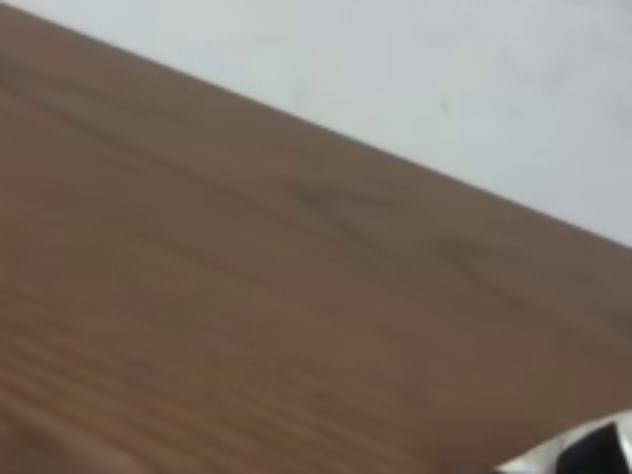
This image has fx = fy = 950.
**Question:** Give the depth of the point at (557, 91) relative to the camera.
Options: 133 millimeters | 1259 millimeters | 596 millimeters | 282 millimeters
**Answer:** 596 millimeters

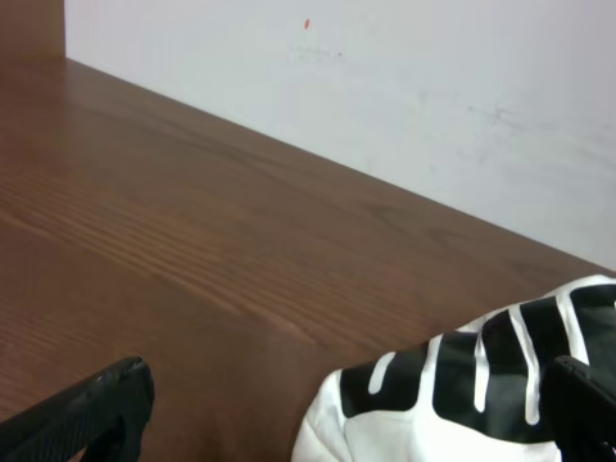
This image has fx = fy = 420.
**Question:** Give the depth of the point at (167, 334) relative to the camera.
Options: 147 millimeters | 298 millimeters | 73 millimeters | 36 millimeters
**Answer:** 298 millimeters

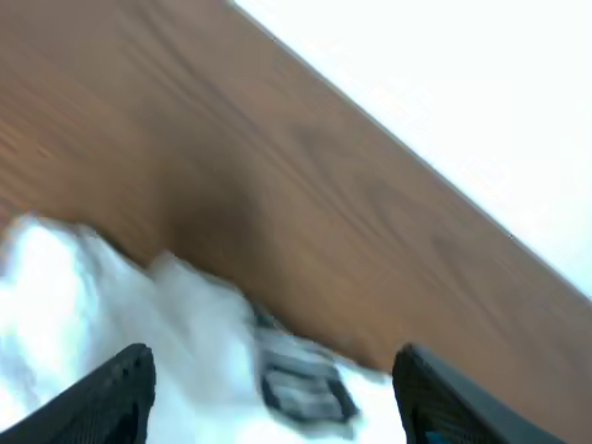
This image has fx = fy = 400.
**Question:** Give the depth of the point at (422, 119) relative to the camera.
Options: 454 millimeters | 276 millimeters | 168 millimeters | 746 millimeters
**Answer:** 454 millimeters

